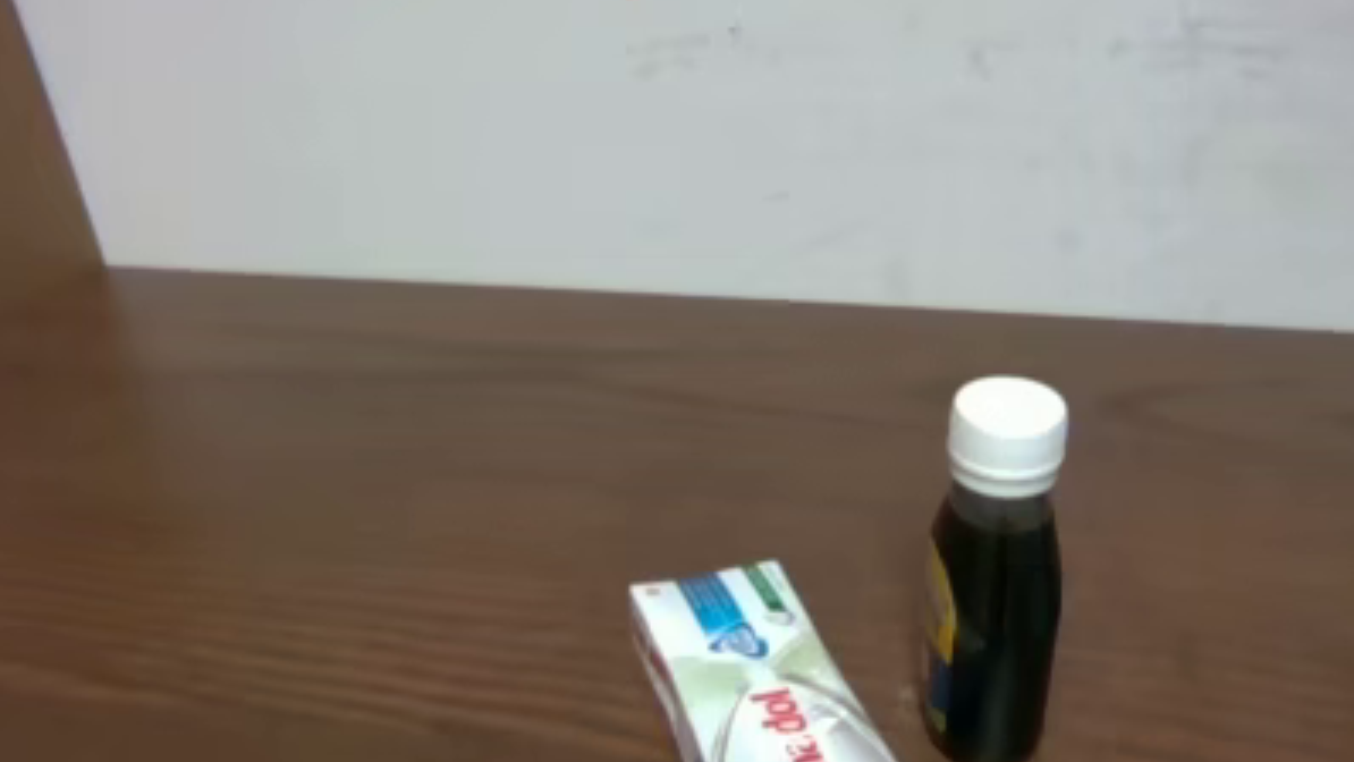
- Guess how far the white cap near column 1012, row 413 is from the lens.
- 10.9 inches.
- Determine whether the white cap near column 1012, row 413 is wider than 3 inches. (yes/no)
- No.
